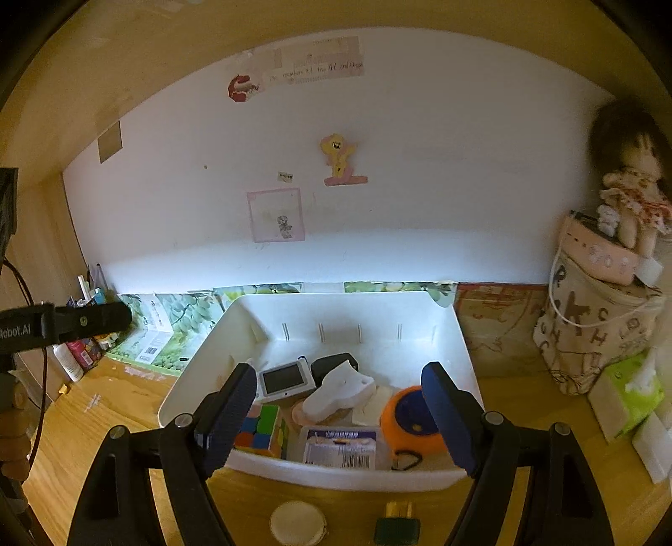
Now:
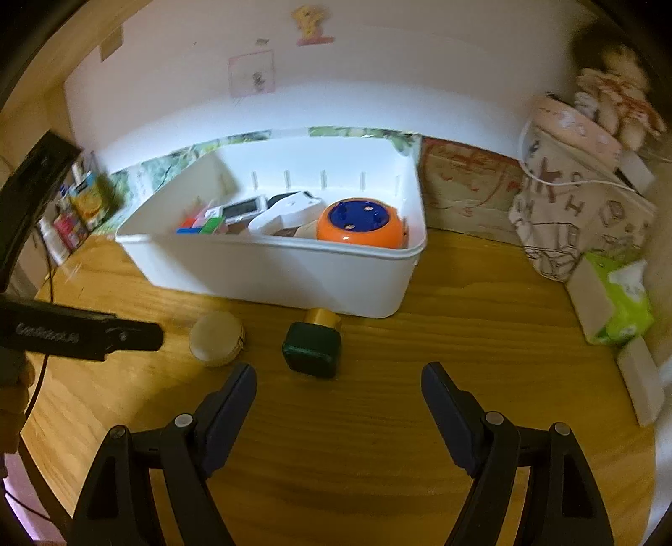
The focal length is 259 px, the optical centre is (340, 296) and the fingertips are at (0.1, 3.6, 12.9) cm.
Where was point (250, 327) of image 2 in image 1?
[329, 512]
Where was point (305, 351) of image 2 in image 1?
[392, 541]
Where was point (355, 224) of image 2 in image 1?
[422, 423]
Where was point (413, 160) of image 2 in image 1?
[453, 312]
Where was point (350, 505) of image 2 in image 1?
out of view
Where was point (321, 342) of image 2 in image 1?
[404, 532]
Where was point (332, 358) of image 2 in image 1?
[415, 540]
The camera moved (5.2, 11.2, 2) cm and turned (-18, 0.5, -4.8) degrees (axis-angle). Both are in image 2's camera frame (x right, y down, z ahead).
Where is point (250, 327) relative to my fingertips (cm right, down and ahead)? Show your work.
Match in image 1: (329, 512)
Lens distortion: too large to triangulate
Depth ≈ 22.3 cm
Right of the camera ≈ -8.1 cm
Down from the camera ≈ 2.8 cm
From the fingertips = (right, down, depth) - fingertips = (-8.1, 2.8, 22.3) - (0.1, 3.6, 12.9) = (-8.2, -0.8, 9.4) cm
Between the fingers? no
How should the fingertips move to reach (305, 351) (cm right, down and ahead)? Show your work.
Match in image 1: (392, 541)
Lens distortion: too large to triangulate
Depth ≈ 16.7 cm
Right of the camera = (x - centre x) · depth / focal length = (305 - 340) · 16.7 / 259 = -2.3 cm
Down from the camera = (y - centre y) · depth / focal length = (351 - 296) · 16.7 / 259 = 3.5 cm
From the fingertips = (right, down, depth) - fingertips = (-2.3, 3.5, 16.7) - (0.1, 3.6, 12.9) = (-2.4, -0.1, 3.8) cm
Between the fingers? no
